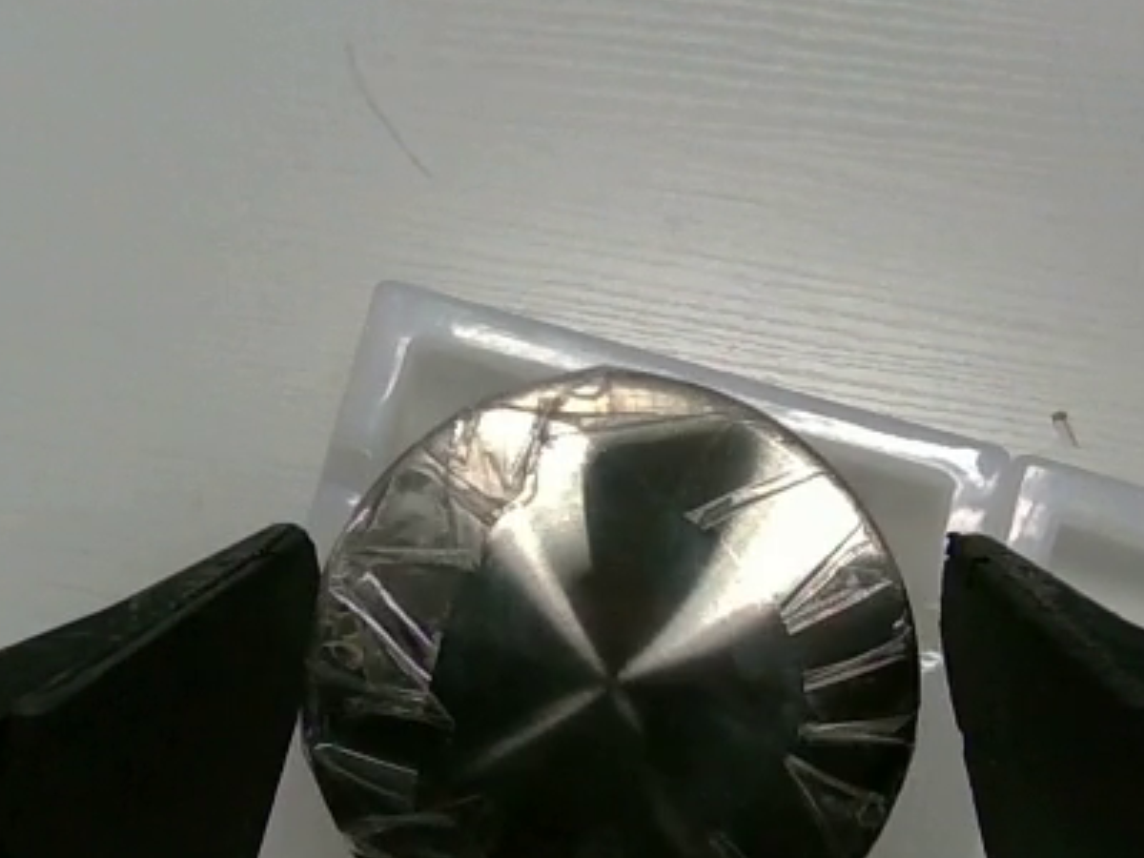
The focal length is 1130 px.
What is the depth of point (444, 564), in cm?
12.5
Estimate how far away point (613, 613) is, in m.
0.122
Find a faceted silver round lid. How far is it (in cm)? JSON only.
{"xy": [616, 676], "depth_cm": 12.1}
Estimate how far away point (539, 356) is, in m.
0.281
